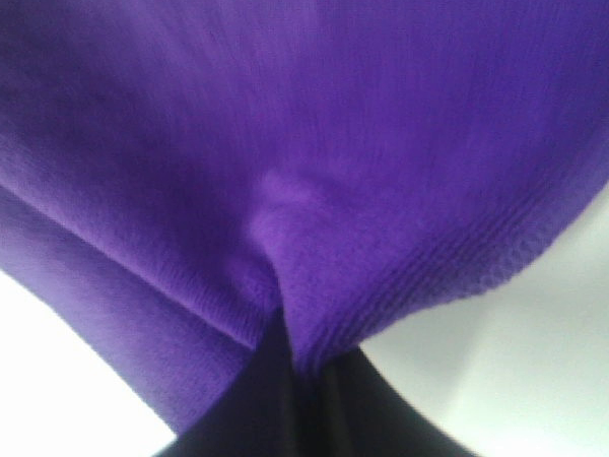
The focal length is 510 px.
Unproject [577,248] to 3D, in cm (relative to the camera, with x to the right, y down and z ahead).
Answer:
(7.0, 0.5, 13.2)

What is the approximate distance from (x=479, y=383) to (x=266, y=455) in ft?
0.33

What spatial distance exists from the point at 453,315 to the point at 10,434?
22.8 centimetres

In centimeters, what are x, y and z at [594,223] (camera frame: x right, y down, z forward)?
(7.3, -0.1, 12.9)

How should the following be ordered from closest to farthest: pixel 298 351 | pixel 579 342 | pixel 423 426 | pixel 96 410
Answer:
pixel 423 426
pixel 298 351
pixel 579 342
pixel 96 410

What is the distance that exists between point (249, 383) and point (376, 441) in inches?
0.98

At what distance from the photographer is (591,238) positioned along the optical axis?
0.13 meters

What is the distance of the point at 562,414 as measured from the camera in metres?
0.14

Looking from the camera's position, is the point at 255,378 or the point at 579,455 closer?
the point at 255,378

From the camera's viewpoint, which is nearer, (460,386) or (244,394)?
(244,394)

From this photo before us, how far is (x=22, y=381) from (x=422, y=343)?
192 millimetres

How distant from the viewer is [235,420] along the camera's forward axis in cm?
7.4

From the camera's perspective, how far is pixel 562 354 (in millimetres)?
139

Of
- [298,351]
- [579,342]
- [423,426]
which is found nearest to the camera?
[423,426]

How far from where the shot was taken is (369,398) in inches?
3.14

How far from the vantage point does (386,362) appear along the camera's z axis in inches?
6.37

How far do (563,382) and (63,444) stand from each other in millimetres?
215

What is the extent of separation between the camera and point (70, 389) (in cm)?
23.0

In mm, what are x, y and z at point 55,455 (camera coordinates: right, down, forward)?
(-117, 106, 244)

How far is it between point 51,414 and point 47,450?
0.02 m

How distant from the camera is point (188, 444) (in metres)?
0.07

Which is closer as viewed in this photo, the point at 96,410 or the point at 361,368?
the point at 361,368

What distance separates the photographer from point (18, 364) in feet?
0.79
